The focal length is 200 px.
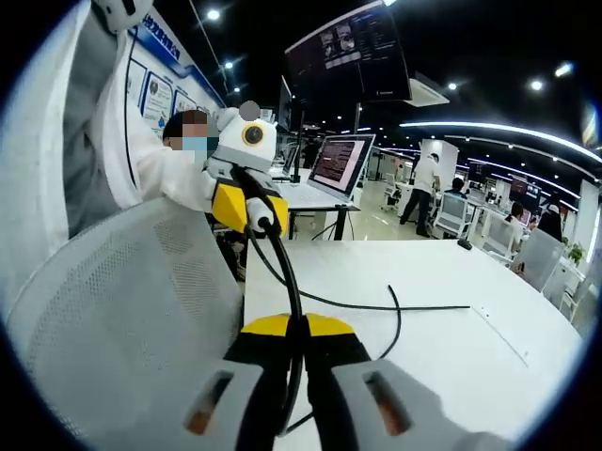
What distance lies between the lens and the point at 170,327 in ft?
0.596

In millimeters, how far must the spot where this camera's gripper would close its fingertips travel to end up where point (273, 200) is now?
109

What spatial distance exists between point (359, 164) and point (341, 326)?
574mm

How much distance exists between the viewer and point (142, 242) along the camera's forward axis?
0.179 meters

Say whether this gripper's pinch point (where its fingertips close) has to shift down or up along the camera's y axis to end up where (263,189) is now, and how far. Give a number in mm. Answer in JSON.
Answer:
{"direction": "up", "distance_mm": 100}

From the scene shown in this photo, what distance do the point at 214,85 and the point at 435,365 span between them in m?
4.558

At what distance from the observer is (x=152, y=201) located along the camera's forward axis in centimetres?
21.0

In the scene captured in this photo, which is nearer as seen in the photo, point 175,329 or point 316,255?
point 175,329

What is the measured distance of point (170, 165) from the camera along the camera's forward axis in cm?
23.6

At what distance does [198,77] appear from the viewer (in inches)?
88.48

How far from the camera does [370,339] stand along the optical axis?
0.986 ft

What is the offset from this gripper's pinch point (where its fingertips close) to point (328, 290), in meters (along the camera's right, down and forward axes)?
(0.060, 0.083, 0.308)

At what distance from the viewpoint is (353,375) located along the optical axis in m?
0.055

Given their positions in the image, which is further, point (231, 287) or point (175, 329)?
point (231, 287)

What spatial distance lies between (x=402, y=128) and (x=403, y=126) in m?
0.137

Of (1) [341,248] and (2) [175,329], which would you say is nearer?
(2) [175,329]

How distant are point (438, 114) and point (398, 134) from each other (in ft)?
5.362

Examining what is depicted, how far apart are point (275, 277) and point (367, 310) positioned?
0.224 meters

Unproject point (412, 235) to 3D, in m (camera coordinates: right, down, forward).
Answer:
(1.877, 0.137, 2.964)

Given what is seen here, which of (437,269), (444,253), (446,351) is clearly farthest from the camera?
(444,253)

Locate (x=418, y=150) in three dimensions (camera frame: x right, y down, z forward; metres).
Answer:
(3.318, -2.163, 4.609)

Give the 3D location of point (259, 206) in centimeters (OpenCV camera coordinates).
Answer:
(-3.4, -1.7, 16.1)

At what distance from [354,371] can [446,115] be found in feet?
15.542

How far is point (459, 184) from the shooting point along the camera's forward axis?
2.243 metres

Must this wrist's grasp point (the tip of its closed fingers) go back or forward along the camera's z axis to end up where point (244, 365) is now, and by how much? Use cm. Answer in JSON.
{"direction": "back", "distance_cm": 6.5}

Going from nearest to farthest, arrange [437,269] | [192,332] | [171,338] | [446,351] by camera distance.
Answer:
[171,338], [192,332], [446,351], [437,269]

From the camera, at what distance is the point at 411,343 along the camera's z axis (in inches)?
11.14
